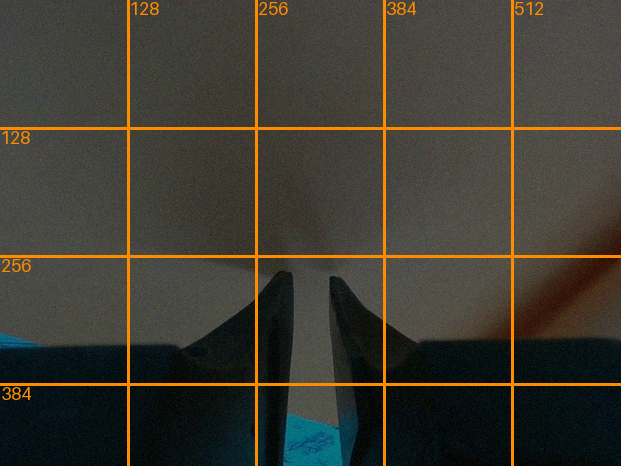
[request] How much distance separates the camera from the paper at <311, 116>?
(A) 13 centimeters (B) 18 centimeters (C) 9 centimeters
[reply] (A)
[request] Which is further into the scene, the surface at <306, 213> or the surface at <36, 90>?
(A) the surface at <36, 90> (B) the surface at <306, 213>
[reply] (B)
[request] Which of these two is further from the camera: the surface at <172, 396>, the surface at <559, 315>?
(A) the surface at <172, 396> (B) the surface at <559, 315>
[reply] (B)
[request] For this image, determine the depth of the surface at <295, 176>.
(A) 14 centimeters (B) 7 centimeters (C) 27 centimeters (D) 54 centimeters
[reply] (A)
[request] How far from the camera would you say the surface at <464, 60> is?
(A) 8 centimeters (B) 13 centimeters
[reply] (B)
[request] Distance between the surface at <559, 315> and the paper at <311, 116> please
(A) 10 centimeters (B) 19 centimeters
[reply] (B)
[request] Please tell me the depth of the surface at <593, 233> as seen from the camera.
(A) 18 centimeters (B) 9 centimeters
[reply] (A)
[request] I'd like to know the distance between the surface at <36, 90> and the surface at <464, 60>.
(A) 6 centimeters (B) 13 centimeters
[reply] (B)
